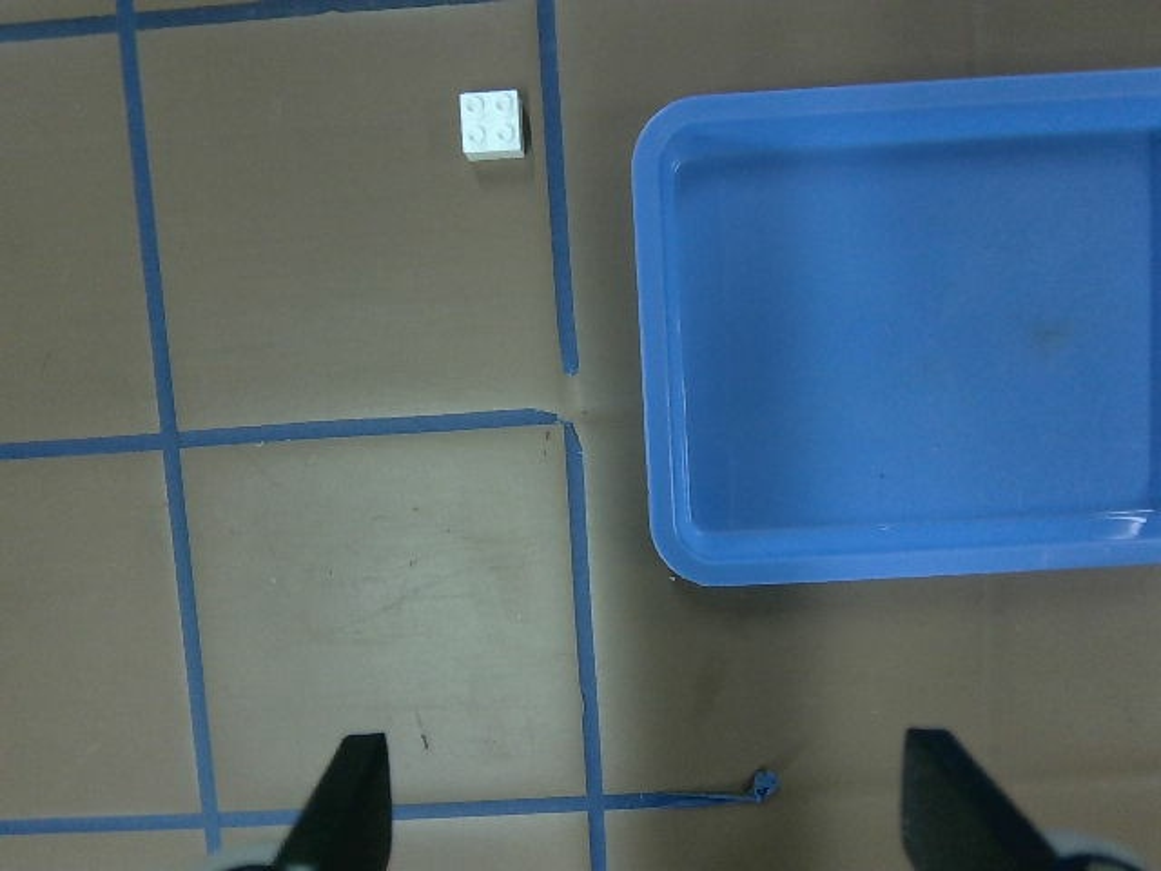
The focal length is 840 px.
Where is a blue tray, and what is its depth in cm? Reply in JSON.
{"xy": [900, 352], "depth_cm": 48.6}
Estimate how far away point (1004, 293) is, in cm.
48.1
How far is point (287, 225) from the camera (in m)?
0.498
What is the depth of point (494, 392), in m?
0.502
